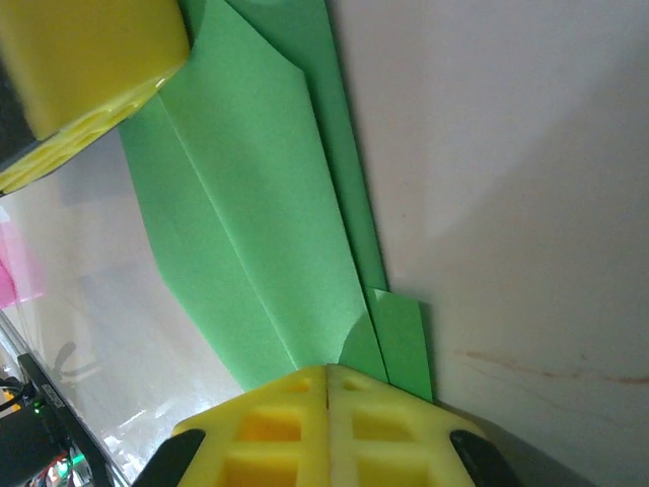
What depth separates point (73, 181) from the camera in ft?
0.587

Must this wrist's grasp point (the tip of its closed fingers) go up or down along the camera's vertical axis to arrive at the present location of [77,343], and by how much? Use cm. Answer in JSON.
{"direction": "down", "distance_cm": 3.3}

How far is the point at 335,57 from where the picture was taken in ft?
0.224

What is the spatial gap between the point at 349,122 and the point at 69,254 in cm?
20.8

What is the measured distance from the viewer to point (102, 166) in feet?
0.499

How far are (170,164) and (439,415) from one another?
96 mm

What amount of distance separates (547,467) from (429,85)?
0.064 m

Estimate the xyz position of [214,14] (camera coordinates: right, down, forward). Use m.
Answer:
(-0.023, -0.049, 0.084)

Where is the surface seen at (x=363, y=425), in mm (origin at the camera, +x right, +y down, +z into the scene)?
(7, 33, 72)

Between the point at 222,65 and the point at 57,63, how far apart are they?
31 millimetres

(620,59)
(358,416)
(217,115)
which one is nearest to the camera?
(620,59)

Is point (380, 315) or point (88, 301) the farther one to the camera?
point (88, 301)

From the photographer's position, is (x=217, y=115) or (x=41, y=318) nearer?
(x=217, y=115)

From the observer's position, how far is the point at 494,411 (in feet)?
0.223

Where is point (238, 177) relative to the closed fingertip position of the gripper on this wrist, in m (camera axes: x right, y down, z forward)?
(-0.021, -0.050, 0.001)

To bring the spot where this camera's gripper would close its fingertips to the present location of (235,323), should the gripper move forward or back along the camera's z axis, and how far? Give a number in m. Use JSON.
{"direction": "forward", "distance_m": 0.024}

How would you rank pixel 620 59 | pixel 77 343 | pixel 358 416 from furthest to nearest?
pixel 77 343 > pixel 358 416 > pixel 620 59

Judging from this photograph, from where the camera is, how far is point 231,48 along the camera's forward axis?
84 millimetres

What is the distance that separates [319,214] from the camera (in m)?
0.081

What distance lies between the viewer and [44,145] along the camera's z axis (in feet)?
0.256

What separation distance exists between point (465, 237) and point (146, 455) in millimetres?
240

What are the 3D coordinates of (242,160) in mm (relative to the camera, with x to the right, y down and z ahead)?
(-18, -19, 92)

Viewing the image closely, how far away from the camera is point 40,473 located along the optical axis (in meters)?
0.355

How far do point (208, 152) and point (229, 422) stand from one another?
2.54 inches

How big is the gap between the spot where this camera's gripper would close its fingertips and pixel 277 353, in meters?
0.020

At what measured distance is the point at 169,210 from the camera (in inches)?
4.90

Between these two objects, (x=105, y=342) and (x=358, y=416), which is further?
(x=105, y=342)
